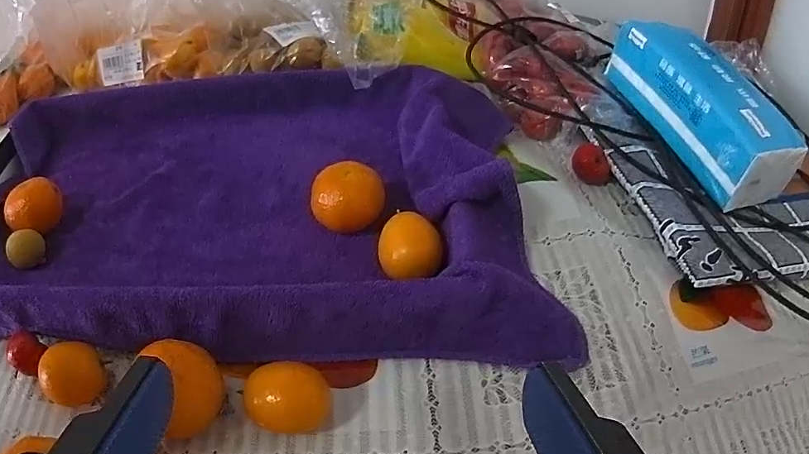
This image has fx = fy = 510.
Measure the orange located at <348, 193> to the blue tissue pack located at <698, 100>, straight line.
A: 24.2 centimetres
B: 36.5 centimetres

A

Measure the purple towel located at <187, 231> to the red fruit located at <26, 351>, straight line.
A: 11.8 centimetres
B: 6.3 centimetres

A

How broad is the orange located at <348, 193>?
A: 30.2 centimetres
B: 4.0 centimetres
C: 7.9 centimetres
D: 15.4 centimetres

B

